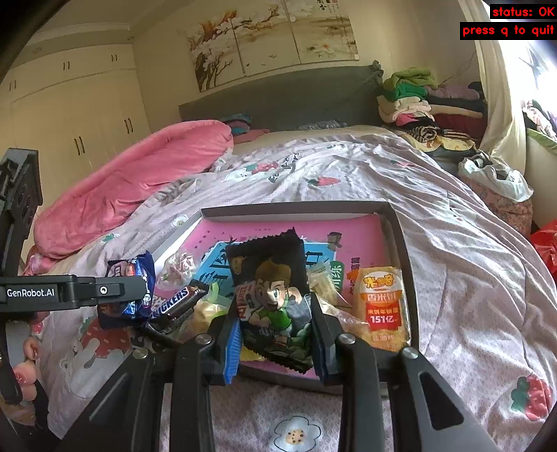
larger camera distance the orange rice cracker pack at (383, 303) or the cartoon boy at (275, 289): the orange rice cracker pack
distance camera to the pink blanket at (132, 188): 60 cm
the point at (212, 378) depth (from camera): 6 cm
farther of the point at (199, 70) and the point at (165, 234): the point at (199, 70)
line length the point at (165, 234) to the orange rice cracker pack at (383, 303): 35 cm
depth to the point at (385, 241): 22 cm
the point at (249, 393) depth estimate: 13 cm
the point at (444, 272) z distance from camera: 17 cm
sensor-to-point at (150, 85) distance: 193 cm
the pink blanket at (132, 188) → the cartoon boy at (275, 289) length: 74 cm
